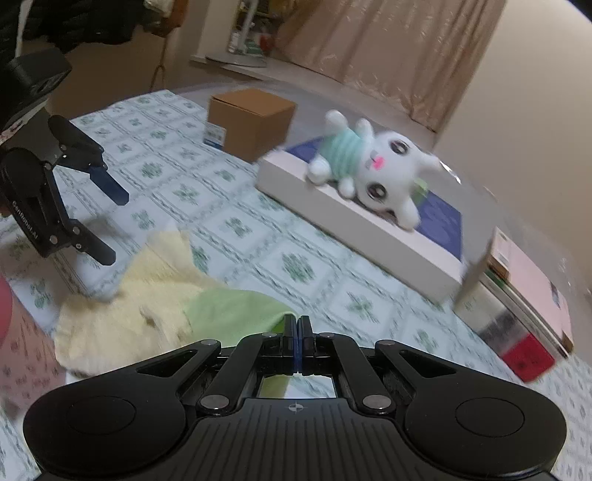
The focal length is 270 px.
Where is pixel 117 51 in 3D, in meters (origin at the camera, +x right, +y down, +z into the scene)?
(-0.892, -1.025, 0.882)

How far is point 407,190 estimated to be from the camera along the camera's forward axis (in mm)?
358

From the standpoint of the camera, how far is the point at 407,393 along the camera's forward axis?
0.200ft

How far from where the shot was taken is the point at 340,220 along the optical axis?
396 mm

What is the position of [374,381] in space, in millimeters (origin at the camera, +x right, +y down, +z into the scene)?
(21, 32, 64)

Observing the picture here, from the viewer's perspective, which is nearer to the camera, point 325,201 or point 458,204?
point 325,201

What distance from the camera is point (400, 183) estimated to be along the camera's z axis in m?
0.352

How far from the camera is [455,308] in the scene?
0.385 meters

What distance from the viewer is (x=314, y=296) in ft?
1.086

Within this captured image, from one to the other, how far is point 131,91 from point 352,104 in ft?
4.043

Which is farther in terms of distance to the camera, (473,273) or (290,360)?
(473,273)

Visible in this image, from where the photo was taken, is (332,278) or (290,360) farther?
(332,278)

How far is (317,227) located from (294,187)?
71 millimetres

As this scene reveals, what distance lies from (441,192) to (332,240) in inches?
20.13

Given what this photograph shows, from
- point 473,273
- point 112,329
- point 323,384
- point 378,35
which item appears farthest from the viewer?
point 378,35

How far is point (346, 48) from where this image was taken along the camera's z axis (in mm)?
1510

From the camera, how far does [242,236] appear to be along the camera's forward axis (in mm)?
365

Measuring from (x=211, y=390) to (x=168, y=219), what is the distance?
0.332 meters

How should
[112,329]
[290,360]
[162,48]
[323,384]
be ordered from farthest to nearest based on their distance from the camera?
[162,48]
[323,384]
[112,329]
[290,360]

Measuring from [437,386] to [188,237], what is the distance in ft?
1.087

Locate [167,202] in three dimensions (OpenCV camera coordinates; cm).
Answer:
(-18.4, -7.7, 36.6)

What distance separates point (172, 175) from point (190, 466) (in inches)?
17.69

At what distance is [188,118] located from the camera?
0.567 metres
